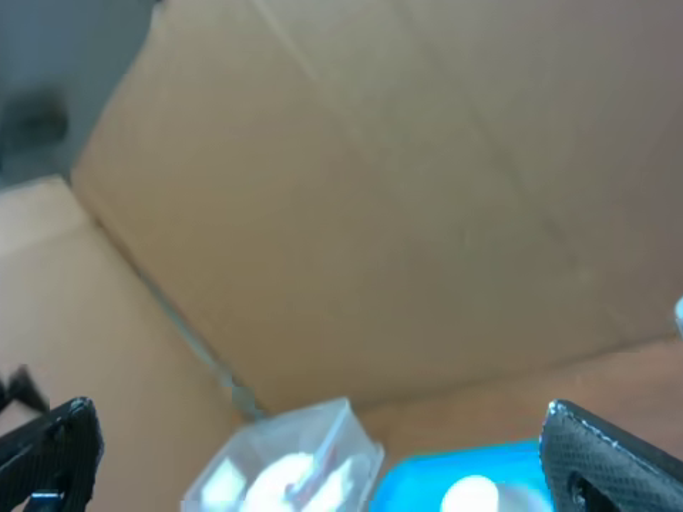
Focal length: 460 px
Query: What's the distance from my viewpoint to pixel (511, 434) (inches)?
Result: 23.6 inches
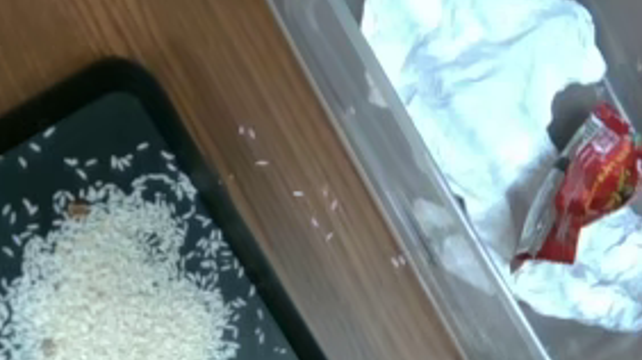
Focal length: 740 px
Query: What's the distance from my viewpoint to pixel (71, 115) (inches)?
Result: 16.5 inches
